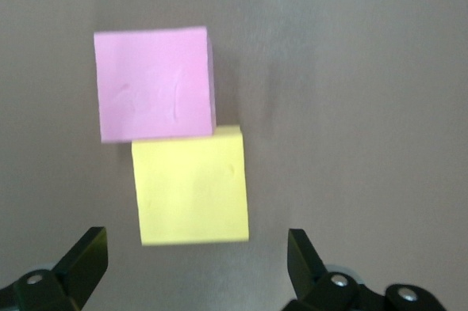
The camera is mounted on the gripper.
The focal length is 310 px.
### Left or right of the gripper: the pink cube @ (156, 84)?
left

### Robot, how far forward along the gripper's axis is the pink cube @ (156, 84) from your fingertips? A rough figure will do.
~1 cm

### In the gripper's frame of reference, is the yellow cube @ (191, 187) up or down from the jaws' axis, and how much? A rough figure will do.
up by 3 cm

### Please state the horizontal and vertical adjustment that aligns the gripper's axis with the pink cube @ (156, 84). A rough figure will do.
left by 2 cm, up by 9 cm

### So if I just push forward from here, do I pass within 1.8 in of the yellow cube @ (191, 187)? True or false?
true

